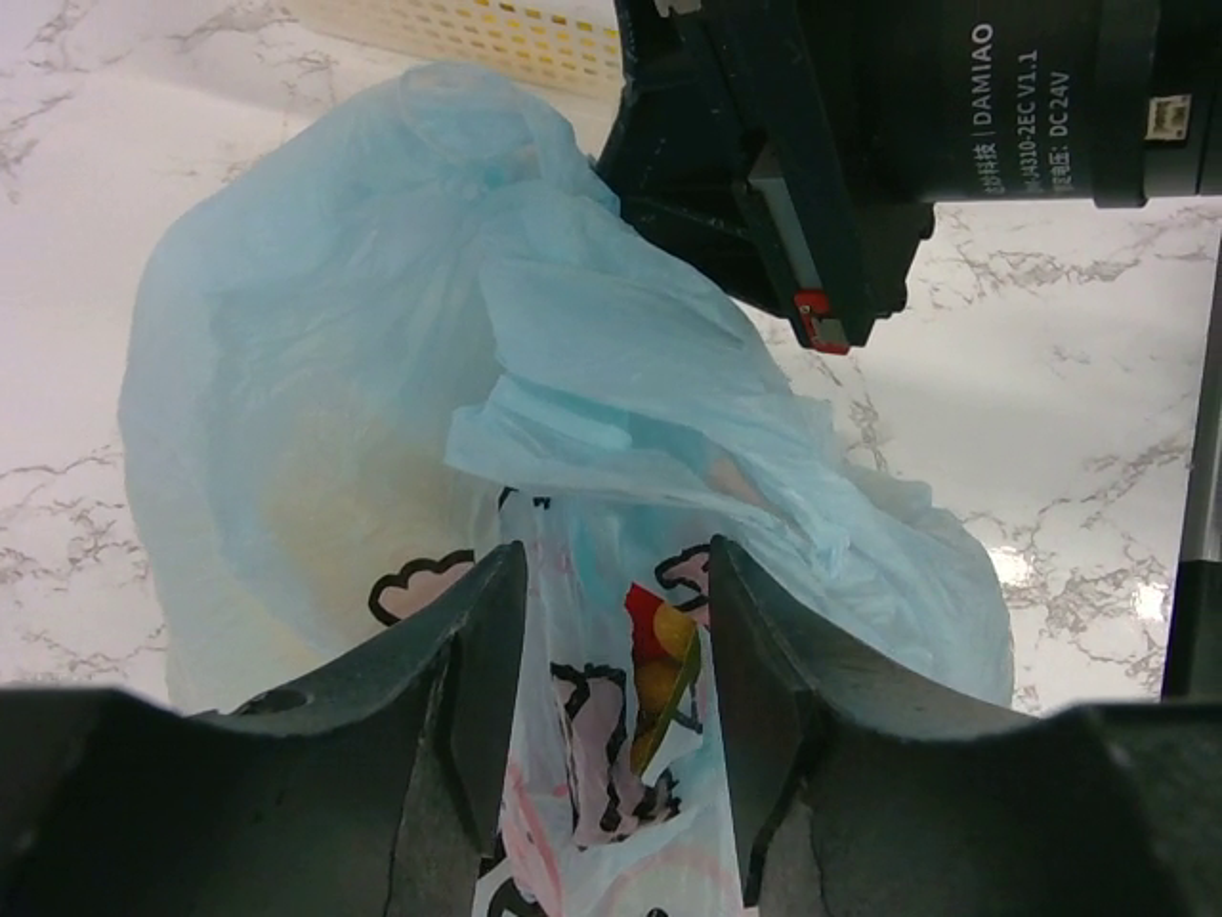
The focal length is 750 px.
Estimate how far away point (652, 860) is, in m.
0.150
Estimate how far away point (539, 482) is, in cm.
13.4
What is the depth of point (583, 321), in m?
0.139
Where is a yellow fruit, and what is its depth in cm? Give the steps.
Position in the image: (655, 677)
Edge pixels: (656, 660), (656, 715)
Size in pixels = 715 - 660 = 55 px
True size ≈ 1.0 cm
Depth = focal length * true size / size in pixels = 750 * 1.0 / 55 = 13.6 cm
